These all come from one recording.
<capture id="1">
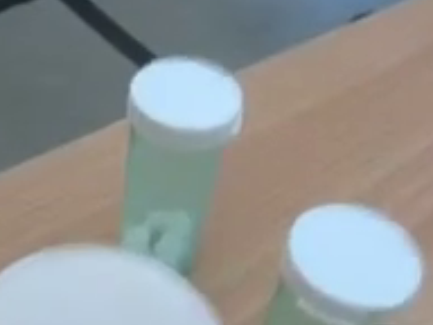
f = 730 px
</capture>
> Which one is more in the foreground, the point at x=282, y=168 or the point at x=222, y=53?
The point at x=282, y=168 is nearer.
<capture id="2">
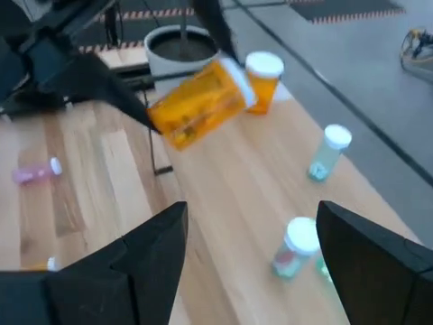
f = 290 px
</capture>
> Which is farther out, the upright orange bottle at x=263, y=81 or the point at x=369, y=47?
The point at x=369, y=47.
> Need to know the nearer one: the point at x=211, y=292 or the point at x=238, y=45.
The point at x=211, y=292, it seems.
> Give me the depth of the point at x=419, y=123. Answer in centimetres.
Around 196.7 centimetres.
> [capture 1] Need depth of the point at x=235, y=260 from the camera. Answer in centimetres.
Maybe 22.0 centimetres.
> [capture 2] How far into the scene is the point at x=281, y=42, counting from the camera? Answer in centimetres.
It's roughly 258.5 centimetres from the lens.
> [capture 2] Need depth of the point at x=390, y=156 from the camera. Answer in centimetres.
Roughly 173.1 centimetres.
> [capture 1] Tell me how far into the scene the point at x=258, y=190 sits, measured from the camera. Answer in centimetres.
It's about 24.2 centimetres away.
